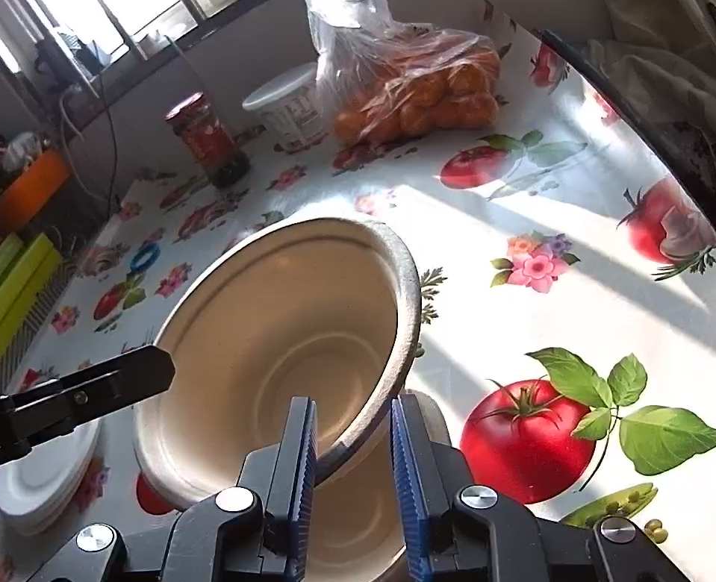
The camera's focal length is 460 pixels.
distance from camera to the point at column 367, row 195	43.3cm
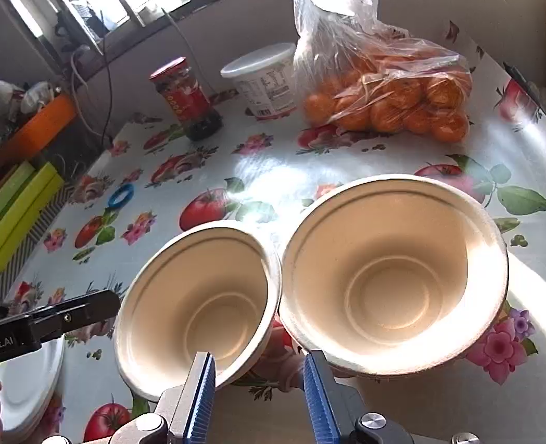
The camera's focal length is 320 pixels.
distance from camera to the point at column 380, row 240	21.2cm
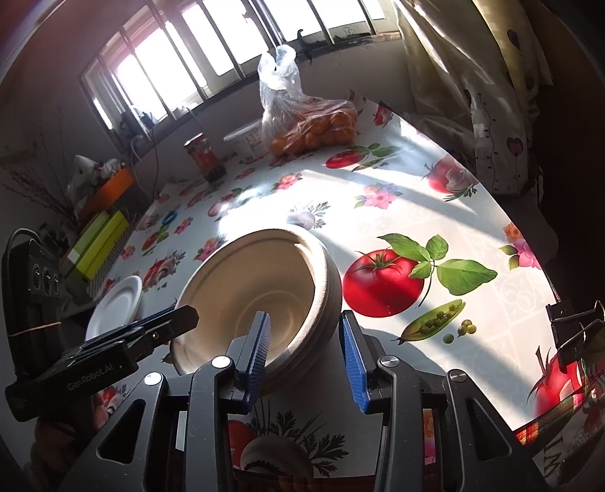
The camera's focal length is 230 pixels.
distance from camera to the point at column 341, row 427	11.9cm
